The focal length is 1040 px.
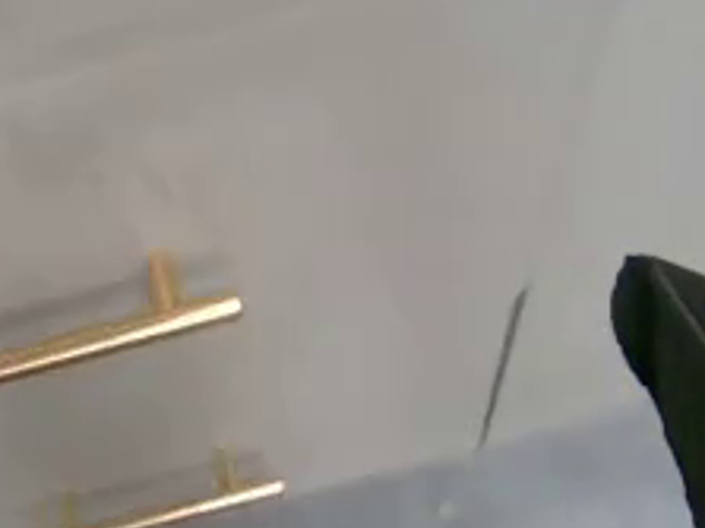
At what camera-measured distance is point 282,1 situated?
0.337 meters

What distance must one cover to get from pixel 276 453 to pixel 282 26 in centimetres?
37.1

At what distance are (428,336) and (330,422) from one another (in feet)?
0.311

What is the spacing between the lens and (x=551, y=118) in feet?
1.471

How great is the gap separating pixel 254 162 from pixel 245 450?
0.286 metres

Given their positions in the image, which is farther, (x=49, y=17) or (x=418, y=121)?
(x=418, y=121)

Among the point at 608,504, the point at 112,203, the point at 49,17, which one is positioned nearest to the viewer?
the point at 49,17

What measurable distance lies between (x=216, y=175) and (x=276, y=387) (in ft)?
0.679

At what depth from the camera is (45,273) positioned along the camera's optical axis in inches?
16.18

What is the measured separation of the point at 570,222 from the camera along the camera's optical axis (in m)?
0.532

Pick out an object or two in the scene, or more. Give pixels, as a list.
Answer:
- bottom drawer handle [159, 510]

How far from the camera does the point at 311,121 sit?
39.3cm

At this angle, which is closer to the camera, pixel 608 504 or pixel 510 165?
pixel 510 165

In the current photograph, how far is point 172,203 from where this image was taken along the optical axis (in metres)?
0.403

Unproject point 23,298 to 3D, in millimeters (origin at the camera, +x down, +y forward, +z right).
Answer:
(14, 420, -139)

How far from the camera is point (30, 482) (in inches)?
22.92

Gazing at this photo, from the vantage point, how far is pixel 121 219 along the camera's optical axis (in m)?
0.400

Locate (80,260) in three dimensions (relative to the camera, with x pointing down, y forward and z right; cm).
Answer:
(-0.2, 41.1, -11.1)
